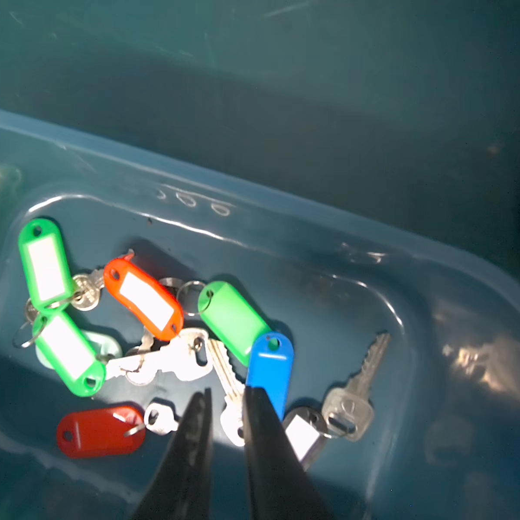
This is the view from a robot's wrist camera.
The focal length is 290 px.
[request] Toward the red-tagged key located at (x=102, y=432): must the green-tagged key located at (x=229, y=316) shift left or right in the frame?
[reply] left
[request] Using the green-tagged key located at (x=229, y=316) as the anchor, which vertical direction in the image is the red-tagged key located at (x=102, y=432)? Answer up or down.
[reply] down
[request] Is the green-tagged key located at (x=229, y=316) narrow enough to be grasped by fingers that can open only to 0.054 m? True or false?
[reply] True
